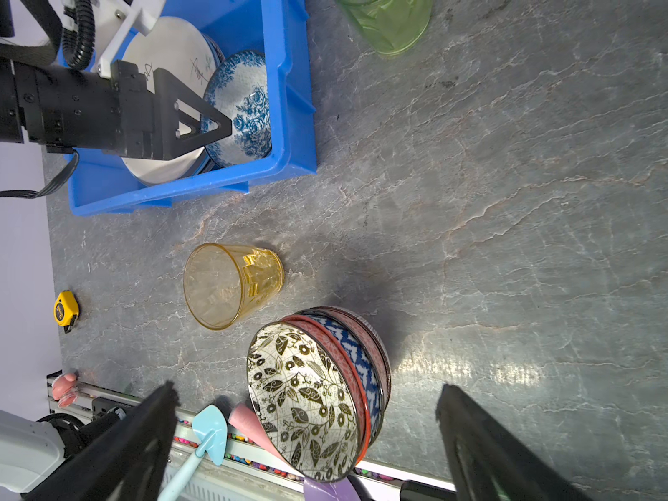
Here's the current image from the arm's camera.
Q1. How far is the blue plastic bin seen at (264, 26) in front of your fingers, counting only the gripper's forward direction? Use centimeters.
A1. 22.4 cm

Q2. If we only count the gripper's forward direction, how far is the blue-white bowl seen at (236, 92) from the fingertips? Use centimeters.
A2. 30.8 cm

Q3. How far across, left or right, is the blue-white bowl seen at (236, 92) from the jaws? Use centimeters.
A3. Left 7.8 cm

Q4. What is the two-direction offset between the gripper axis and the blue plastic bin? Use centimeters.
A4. Left 3.2 cm; up 13.2 cm

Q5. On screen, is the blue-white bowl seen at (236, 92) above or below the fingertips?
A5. Above

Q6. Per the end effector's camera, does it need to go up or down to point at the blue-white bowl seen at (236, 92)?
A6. Up

